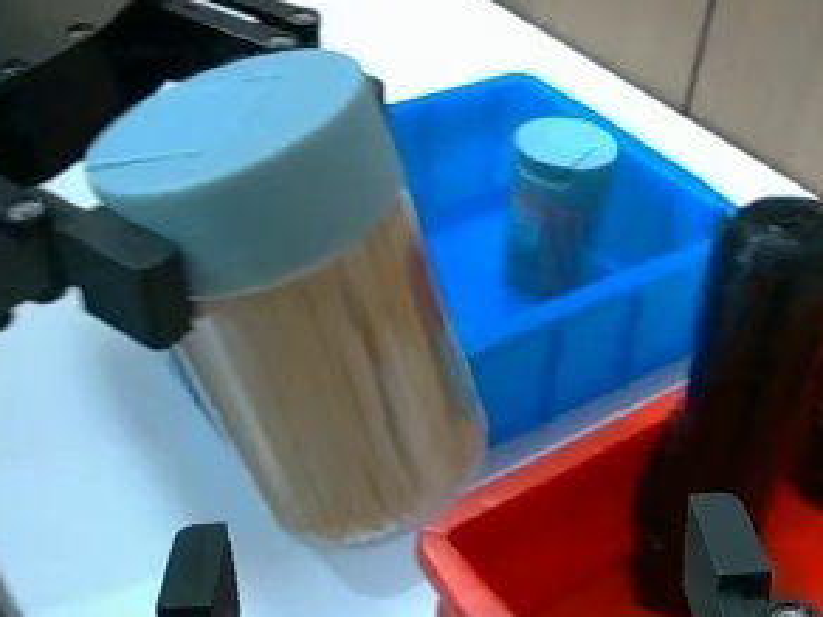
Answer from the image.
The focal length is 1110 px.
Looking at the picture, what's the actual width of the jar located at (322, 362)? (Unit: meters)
0.045 m
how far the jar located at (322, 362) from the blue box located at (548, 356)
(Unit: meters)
0.288 m
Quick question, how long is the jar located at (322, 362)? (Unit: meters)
0.089 m
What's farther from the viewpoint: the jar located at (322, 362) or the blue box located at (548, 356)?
the blue box
